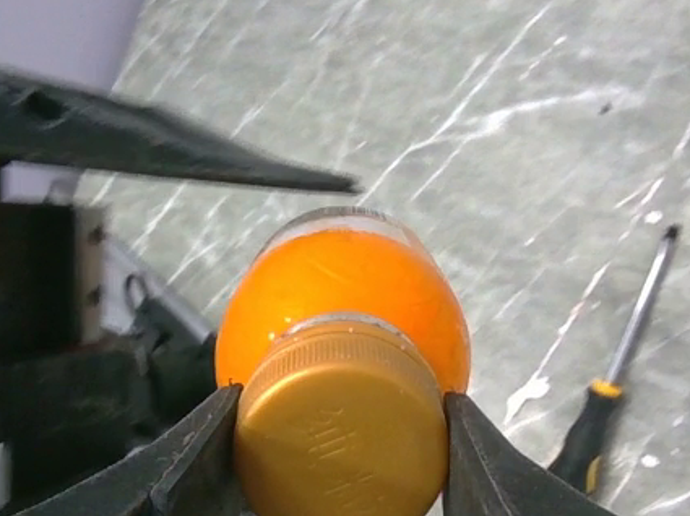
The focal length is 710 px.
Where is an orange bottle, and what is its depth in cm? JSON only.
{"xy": [341, 341], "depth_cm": 12.8}
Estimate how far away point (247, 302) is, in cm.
16.1
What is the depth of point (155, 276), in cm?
65.4
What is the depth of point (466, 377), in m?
0.169
